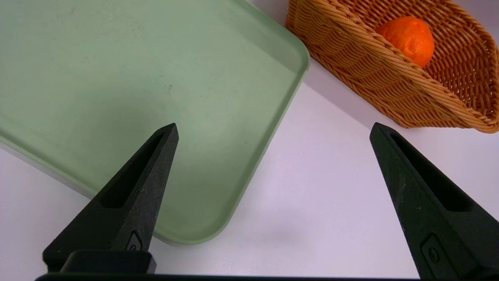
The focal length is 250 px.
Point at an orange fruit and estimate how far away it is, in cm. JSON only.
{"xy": [406, 31], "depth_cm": 28.3}
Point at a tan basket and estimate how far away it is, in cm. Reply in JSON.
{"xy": [446, 96], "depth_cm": 25.2}
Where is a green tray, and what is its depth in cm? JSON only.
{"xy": [120, 67], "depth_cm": 23.0}
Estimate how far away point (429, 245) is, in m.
0.076
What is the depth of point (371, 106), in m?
0.341
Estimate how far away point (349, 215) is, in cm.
26.5
